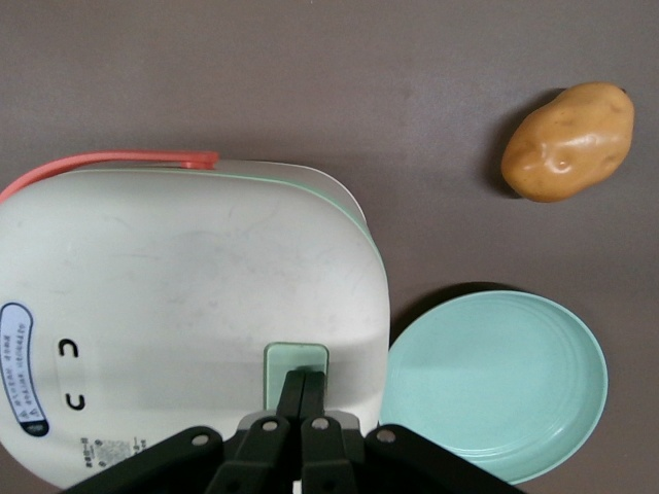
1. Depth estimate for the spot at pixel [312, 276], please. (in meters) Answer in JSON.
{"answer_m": 0.151}
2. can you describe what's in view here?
a large white appliance with a reddish handle and a light green button takes up the left side of a plain grey-brown surface. to its right there's a light teal plate, with a shiny yellow-brown potato, possibly a fake one, above it. the black gripper reaches in from the bottom edge.
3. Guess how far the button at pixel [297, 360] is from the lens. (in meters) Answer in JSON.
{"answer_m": 0.156}
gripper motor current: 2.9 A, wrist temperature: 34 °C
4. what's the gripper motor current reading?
2.9 A
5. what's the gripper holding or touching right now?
looks like the light green button
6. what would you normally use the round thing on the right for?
it's a plate, so it's normally used for serving or holding food.
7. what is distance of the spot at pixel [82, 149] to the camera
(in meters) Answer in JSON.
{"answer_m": 0.326}
